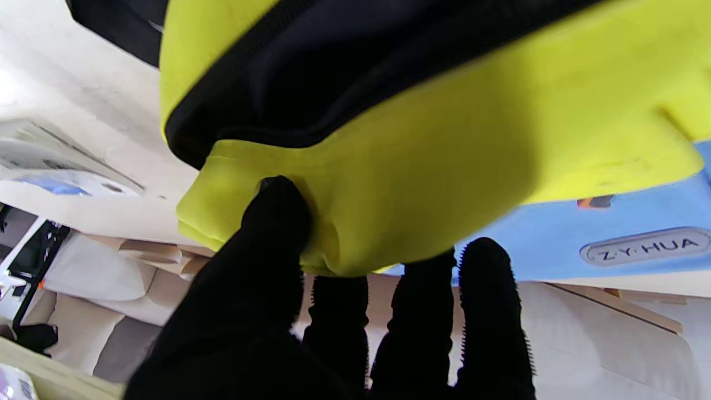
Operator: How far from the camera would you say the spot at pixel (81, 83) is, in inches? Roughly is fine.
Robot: 9 in or so.
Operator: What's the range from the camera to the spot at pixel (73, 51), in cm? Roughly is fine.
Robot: Roughly 19 cm from the viewpoint.
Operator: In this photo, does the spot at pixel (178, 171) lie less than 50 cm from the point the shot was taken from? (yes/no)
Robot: Yes.
